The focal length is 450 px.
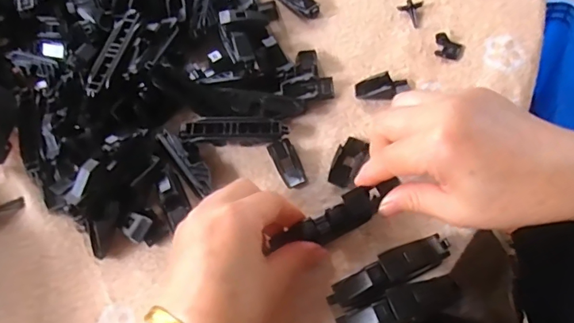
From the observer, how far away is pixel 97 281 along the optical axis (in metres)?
0.315

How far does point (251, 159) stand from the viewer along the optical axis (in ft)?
1.130

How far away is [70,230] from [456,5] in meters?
0.362

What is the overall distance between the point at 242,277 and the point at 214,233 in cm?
2.7

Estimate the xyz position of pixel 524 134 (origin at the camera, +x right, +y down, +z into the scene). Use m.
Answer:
(0.123, -0.014, 0.233)

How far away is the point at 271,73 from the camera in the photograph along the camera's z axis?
366mm

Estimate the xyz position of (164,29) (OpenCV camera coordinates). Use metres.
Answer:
(-0.102, -0.110, 0.374)

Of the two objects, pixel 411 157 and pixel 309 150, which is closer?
pixel 411 157

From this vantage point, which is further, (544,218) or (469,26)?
(469,26)

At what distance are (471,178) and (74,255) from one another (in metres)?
0.273

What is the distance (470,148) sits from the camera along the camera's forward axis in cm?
22.7

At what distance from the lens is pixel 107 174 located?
32.9 cm

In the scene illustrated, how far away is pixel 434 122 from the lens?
0.239m

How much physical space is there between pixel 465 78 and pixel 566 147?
0.433 ft

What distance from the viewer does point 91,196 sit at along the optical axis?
1.050ft

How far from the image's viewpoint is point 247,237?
0.799ft

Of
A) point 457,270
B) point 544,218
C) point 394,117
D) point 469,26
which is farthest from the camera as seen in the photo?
point 457,270

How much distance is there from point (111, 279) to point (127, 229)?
0.122ft

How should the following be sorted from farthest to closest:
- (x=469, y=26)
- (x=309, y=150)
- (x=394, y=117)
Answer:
(x=469, y=26) > (x=309, y=150) > (x=394, y=117)

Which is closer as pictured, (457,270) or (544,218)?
(544,218)

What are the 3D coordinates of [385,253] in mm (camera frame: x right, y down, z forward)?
(65, 60, 295)

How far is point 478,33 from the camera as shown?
1.211 feet

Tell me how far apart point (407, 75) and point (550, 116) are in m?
0.792
